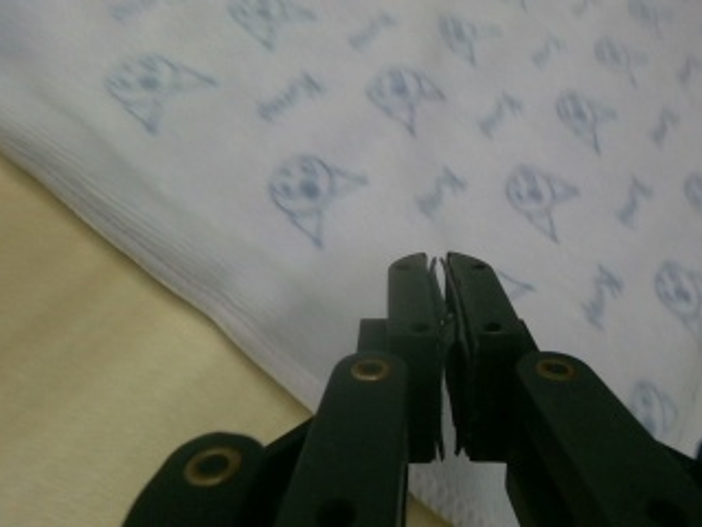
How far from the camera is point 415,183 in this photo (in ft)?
0.487

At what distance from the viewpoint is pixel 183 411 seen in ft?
0.410

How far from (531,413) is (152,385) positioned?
9.9 cm

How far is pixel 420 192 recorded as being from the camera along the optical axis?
147mm

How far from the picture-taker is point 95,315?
13.1 cm

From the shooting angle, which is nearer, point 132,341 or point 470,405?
point 470,405

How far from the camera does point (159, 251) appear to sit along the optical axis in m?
0.105

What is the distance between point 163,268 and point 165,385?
0.122 feet

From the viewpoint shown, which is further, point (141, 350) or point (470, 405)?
point (141, 350)

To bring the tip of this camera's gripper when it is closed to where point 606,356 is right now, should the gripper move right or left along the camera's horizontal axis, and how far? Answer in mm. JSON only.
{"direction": "right", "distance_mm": 60}

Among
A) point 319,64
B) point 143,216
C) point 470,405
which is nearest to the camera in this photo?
point 470,405

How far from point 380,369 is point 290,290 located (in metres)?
0.040

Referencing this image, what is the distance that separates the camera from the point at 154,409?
124 mm

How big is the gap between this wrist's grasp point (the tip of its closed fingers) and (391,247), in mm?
23

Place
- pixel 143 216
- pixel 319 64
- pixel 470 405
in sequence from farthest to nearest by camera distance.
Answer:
pixel 319 64 → pixel 143 216 → pixel 470 405

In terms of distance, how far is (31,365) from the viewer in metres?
0.122

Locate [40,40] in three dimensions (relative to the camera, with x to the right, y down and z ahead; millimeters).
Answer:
(-87, -62, 140)

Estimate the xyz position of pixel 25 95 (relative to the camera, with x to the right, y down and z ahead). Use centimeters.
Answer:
(-8.9, -4.6, 13.9)

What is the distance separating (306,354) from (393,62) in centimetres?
11.6

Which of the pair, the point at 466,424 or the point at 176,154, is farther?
the point at 176,154

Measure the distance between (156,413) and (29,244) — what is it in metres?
0.058

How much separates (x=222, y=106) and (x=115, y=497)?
103 mm

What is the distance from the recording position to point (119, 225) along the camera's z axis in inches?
4.84

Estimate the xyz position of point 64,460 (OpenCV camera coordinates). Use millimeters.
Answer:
(-66, 46, 115)

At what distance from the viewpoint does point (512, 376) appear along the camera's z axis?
2.90 inches

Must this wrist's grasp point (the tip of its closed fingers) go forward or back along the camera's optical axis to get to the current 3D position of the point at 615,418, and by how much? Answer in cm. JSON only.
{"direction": "back", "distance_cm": 5.6}

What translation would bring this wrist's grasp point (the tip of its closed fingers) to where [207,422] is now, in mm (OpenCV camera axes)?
(-54, 31, 6)
